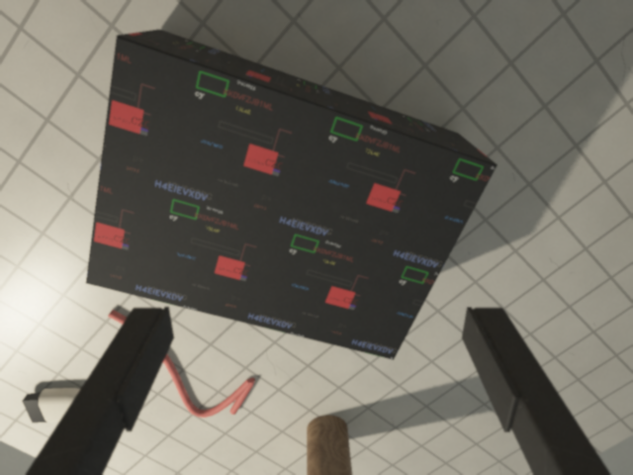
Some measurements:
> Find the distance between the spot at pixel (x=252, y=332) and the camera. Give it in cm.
30.8 centimeters.
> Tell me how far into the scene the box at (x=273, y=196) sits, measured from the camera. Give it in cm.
20.1 centimeters.
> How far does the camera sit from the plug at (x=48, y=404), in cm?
31.6 centimeters.
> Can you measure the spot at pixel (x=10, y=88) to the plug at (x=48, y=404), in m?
0.213 meters.
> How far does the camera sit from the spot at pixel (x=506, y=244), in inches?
11.1 inches.
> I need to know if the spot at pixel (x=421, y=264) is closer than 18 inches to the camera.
Yes.
